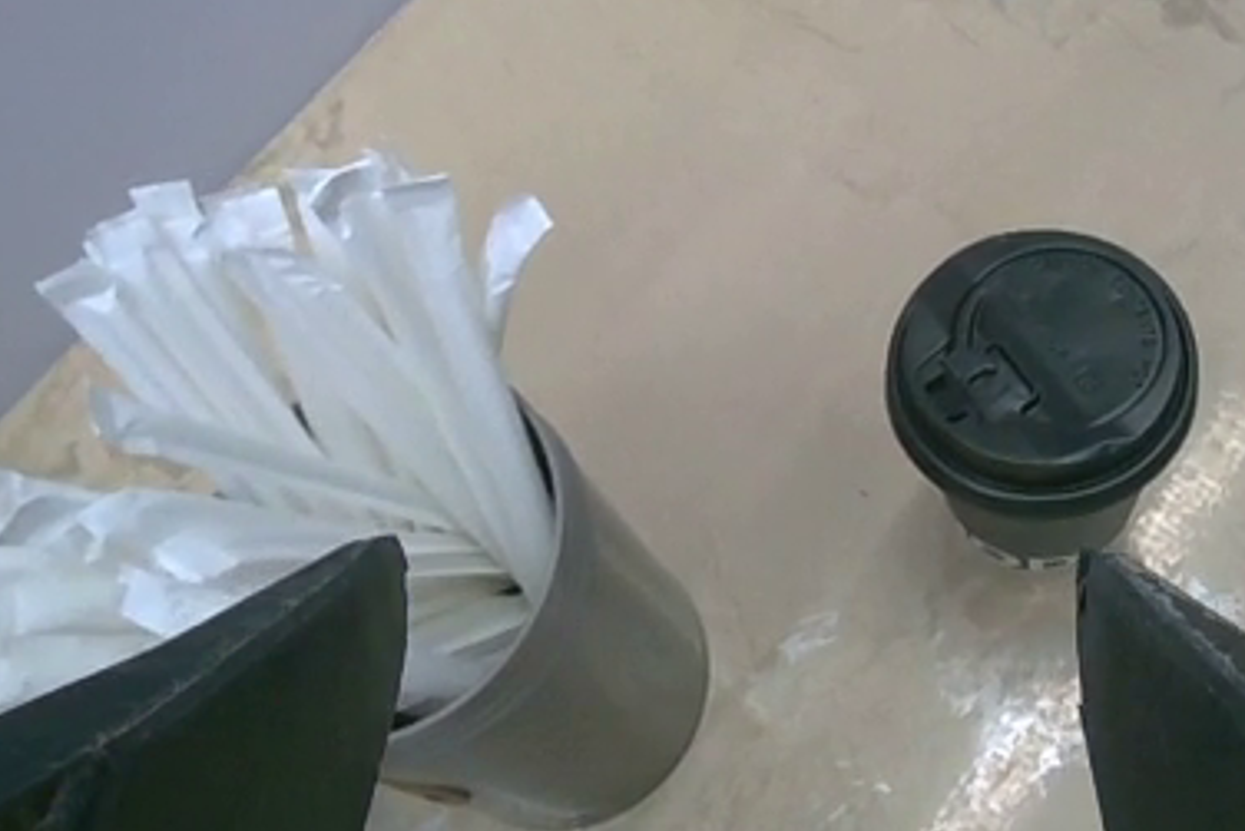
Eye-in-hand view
Give me the width of the black lid at pixel (1044, 345), please. Answer: 9 centimeters
Not the pixel distance, the real one: how far is the cup at pixel (591, 710) from the black lid at pixel (1044, 345)? Answer: 17 centimeters
